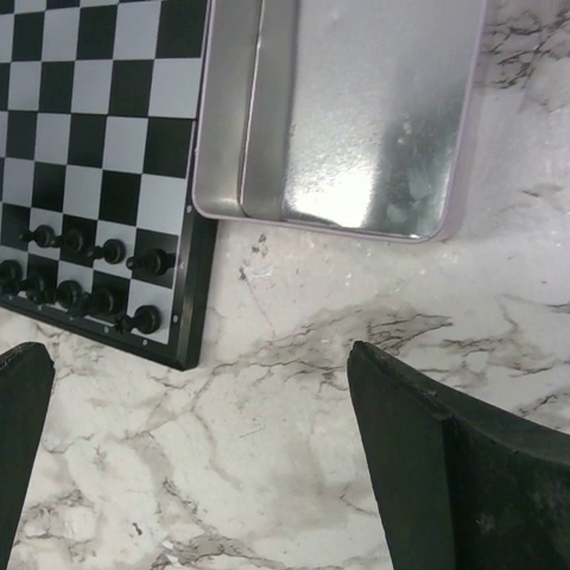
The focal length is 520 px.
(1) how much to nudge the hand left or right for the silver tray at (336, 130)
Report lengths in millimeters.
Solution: Right 66 millimeters.
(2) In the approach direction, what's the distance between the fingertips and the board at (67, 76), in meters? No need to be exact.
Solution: Roughly 0.23 meters.
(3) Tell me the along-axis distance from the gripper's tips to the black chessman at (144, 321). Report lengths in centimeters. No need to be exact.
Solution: Roughly 10 centimeters.
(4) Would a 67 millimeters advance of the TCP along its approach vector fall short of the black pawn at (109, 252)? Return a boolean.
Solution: True
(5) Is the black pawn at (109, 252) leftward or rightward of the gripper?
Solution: Left.
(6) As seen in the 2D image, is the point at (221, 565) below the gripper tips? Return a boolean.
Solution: True.
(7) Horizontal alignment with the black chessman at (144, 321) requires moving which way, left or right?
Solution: Left.
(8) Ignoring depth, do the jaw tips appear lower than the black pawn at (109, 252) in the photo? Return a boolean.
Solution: True.
